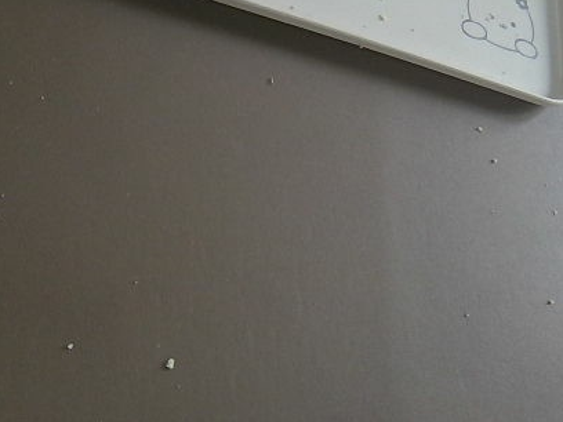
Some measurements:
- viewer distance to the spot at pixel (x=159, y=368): 27 centimetres.
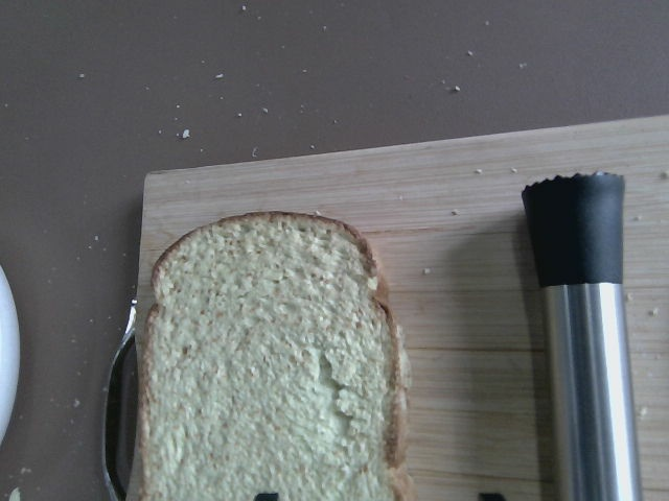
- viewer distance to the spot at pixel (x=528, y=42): 22 centimetres.
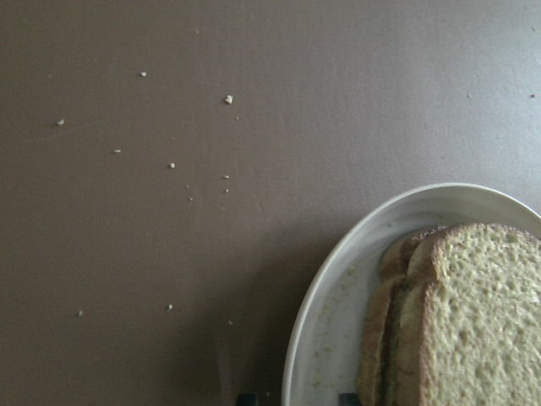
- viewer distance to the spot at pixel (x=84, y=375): 15 centimetres.
